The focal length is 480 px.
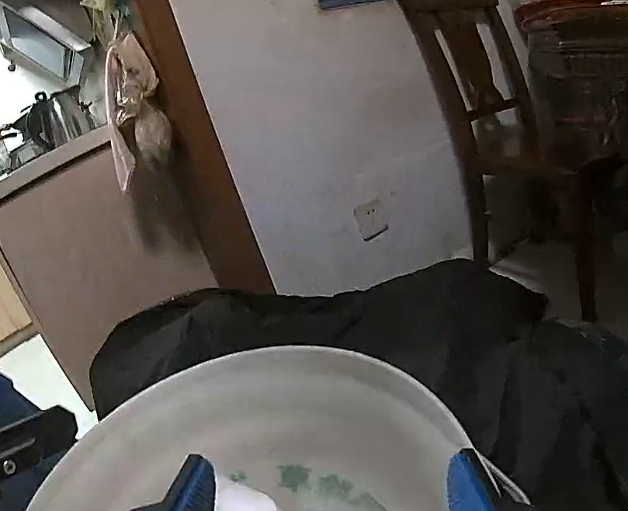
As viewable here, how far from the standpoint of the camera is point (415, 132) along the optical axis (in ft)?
4.050

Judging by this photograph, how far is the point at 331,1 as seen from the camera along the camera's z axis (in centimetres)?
104.7

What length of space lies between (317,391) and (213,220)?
2.943 feet

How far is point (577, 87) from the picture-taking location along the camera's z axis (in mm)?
1201

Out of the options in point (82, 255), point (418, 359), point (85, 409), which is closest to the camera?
point (418, 359)

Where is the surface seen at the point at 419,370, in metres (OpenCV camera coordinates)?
(0.180, 0.192, 0.779)

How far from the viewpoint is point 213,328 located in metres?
0.877

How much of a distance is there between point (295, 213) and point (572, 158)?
0.693 meters

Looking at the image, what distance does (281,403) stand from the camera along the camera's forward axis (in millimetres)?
282

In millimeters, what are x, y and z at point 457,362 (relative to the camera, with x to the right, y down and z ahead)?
(250, 181, 784)

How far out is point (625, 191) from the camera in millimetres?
1144

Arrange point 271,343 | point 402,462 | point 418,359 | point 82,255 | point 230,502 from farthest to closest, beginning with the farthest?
1. point 82,255
2. point 271,343
3. point 418,359
4. point 230,502
5. point 402,462

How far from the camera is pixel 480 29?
1.251 metres

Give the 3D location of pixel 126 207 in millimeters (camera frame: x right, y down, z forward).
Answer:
(-487, -139, 1173)

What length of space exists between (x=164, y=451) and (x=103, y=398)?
734 mm

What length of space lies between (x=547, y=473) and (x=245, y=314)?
629 millimetres

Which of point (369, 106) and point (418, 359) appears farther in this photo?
point (369, 106)

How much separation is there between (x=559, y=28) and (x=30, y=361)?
2422 millimetres

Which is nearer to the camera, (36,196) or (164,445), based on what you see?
(164,445)

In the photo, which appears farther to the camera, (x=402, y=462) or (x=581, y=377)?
(x=581, y=377)

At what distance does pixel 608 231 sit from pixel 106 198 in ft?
4.656

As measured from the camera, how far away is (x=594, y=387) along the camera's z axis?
23.90 inches

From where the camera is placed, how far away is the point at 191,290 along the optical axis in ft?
4.274
